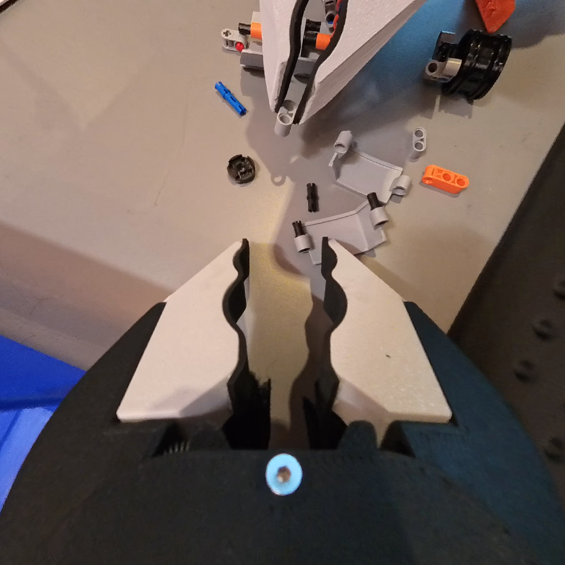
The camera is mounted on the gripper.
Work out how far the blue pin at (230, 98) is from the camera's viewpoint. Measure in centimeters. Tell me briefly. Depth: 16.9 cm.
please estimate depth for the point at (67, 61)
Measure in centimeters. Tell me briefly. It's 17.9 cm away.
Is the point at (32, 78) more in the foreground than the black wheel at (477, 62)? no
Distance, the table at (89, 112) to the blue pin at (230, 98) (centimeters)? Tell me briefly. That's roughly 8.5 cm.
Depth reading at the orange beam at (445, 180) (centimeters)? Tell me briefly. Close to 16.2 cm.
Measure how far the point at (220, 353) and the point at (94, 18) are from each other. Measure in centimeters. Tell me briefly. ~24.2 cm
